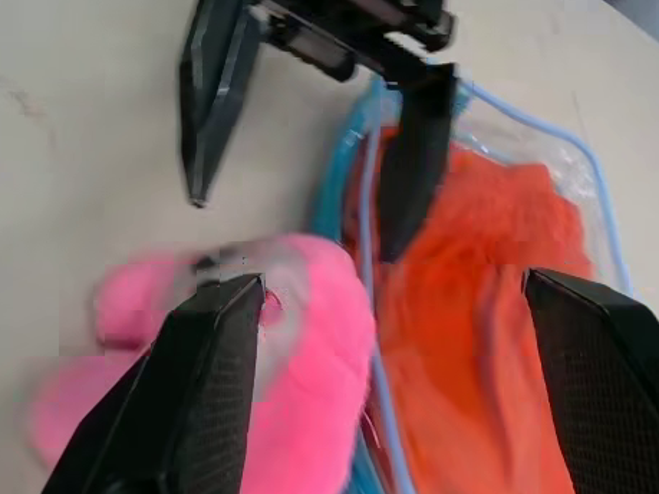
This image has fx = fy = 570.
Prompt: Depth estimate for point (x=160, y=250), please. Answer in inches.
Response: Maybe 8.5 in.

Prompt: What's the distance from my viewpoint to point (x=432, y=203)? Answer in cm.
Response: The depth is 18.6 cm.

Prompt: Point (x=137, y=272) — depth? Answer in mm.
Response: Around 197 mm.

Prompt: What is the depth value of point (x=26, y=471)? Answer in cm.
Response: Around 16.5 cm.

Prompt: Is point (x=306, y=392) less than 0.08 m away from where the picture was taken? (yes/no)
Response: no

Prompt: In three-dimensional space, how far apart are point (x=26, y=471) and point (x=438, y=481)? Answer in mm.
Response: Roughly 132 mm.

